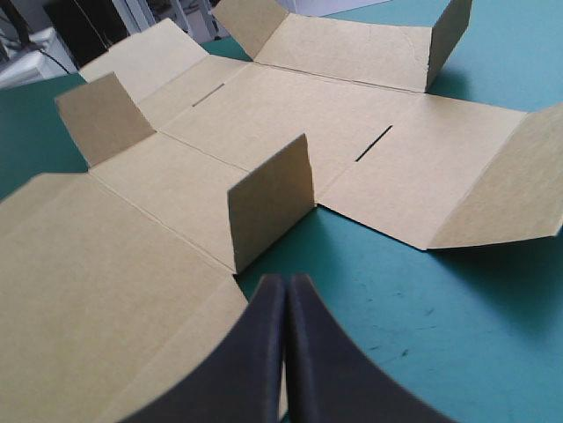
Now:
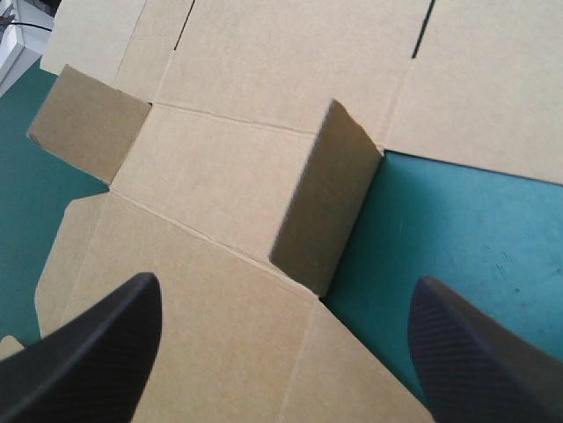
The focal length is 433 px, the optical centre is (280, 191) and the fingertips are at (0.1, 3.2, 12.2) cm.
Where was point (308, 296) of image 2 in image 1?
[224, 272]
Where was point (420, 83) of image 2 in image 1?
[355, 175]
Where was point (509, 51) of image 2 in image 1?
[413, 174]
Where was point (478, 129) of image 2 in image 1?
[380, 208]
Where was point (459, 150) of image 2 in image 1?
[364, 216]
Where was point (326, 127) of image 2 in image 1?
[289, 147]
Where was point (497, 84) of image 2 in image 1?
[400, 188]
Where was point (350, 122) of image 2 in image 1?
[305, 158]
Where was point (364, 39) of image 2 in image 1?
[330, 143]
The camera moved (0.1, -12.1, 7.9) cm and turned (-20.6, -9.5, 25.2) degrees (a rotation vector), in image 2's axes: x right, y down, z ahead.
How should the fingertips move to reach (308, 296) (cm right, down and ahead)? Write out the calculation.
In image 1: (224, 272)
Lens distortion: small
With the camera's turn undone = (224, 272) rotated by (20.6, 9.5, -25.2) degrees = (300, 120)
Parallax in y = 120 - 296 = -176 px
Pixels from centre = 120 - 191 = -71 px
Depth = (focal length * move down - pixels from centre * move ahead) / parallax = (433 * (-12.1) - (-71) * 7.9) / (-176) = (-5239.3 - (-560.9)) / (-176) = -4678.4 / (-176) = 26.6 cm
Right of the camera = (x - centre x) * depth / focal length = (308 - 280) * 26.6 / 433 = 1.7 cm
Down from the camera = (y - centre y) * depth / focal length = (296 - 191) * 26.6 / 433 = 6.5 cm
From the fingertips = (right, down, depth) - fingertips = (1.7, 6.5, 26.6) - (0.1, 3.2, 12.2) = (1.6, 3.3, 14.4) cm
Is that point where the fingertips would close? no
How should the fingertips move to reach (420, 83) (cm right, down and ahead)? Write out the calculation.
In image 1: (355, 175)
Lens distortion: small
With the camera's turn undone = (355, 175) rotated by (20.6, 9.5, -25.2) degrees = (388, -43)
Parallax in y = -43 - 83 = -126 px
Pixels from centre = -43 - 191 = -234 px
Depth = (focal length * move down - pixels from centre * move ahead) / parallax = (433 * (-12.1) - (-234) * 7.9) / (-126) = (-5239.3 - (-1848.6)) / (-126) = -3390.7 / (-126) = 26.9 cm
Right of the camera = (x - centre x) * depth / focal length = (420 - 280) * 26.9 / 433 = 8.7 cm
Down from the camera = (y - centre y) * depth / focal length = (83 - 191) * 26.9 / 433 = -6.7 cm
From the fingertips = (right, down, depth) - fingertips = (8.7, -6.7, 26.9) - (0.1, 3.2, 12.2) = (8.6, -9.9, 14.7) cm
Is that point where the fingertips would close? no
